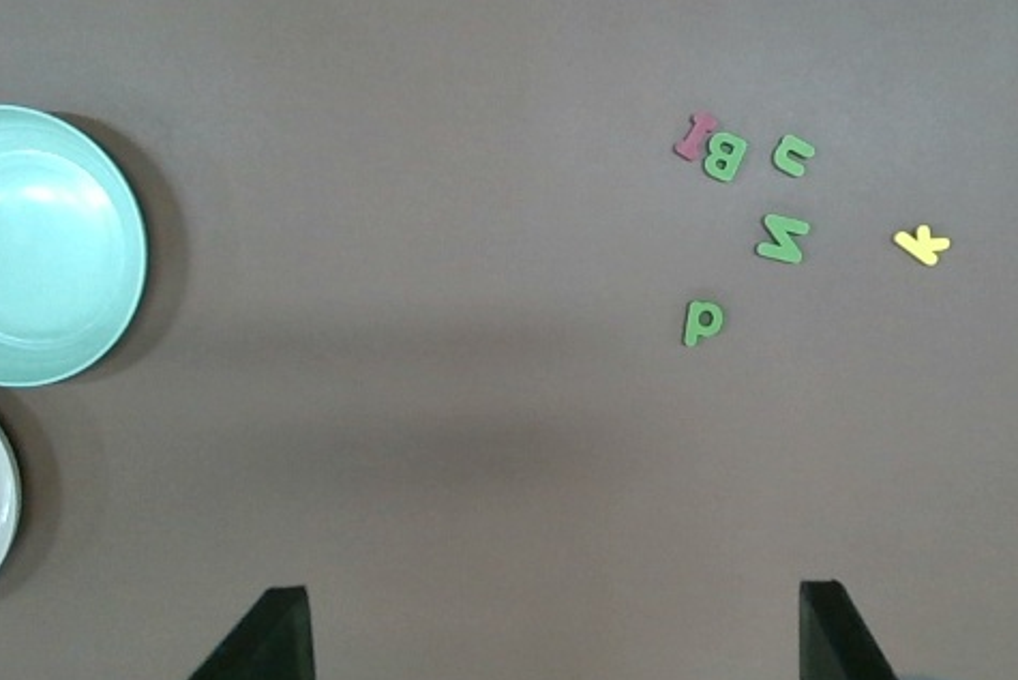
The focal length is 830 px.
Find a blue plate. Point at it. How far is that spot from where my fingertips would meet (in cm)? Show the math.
Where the fingertips would meet: pixel (558, 595), depth: about 16.4 cm
Blue plate: pixel (35, 234), depth: about 59.4 cm
Ahead = object depth - fingertip depth = 59.4 - 16.4 = 43.0 cm
Right of the fingertips: about -40.7 cm
Down from the fingertips: about -10.2 cm
Distance = sqrt(ahead^2 + right^2 + down^2) = sqrt(43.0^2 + (-40.7)^2 + (-10.2)^2) = 60.1 cm
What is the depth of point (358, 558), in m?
0.62
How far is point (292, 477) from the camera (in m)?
0.61
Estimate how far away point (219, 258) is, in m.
0.60
